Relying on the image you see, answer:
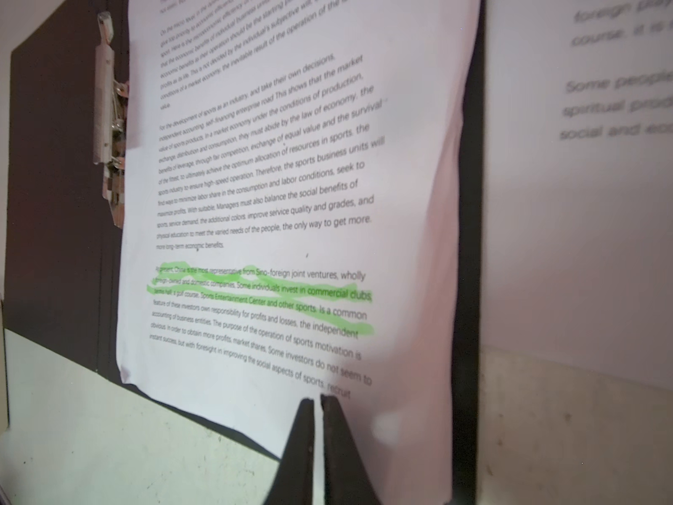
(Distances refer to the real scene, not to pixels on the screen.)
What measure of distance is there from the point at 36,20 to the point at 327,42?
1.283 ft

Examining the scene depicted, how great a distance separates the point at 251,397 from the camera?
5.29 inches

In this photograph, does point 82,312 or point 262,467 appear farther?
point 82,312

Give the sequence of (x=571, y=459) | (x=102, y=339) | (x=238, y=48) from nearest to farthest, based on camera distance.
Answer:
(x=571, y=459)
(x=238, y=48)
(x=102, y=339)

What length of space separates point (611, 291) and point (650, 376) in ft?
0.071

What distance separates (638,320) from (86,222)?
320mm

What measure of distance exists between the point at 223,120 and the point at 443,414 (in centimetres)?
15.8

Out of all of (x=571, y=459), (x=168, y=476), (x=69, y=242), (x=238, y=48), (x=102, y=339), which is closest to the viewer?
(x=571, y=459)

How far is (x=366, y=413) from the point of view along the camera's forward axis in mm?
108

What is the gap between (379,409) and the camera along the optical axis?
10.5cm

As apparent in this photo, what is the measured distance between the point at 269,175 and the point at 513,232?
0.323ft

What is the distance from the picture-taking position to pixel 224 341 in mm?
141

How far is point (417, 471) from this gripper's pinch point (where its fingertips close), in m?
0.042

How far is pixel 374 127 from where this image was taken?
108 millimetres

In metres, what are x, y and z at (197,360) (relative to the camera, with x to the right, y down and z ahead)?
(-0.077, 0.055, 0.150)

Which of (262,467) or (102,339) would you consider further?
(102,339)

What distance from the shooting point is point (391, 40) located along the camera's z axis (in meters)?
0.106

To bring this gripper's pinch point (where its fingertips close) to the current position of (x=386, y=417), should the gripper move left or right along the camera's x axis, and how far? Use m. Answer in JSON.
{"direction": "right", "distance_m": 0.026}

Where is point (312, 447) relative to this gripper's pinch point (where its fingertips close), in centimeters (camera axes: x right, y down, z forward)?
(0.2, -0.3, -2.2)

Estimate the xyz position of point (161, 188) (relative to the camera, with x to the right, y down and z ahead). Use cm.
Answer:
(-11.0, -3.7, 16.8)

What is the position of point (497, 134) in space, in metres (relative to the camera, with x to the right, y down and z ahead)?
(0.052, -0.036, 0.095)

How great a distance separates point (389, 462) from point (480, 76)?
0.130 m

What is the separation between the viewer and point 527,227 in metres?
0.092

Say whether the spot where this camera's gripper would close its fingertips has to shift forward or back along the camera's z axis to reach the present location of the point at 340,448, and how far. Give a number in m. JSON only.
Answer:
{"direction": "back", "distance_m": 0.025}

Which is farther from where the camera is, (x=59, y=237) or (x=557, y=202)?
(x=59, y=237)

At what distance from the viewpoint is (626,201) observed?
3.27 inches

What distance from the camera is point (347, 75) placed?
0.371ft
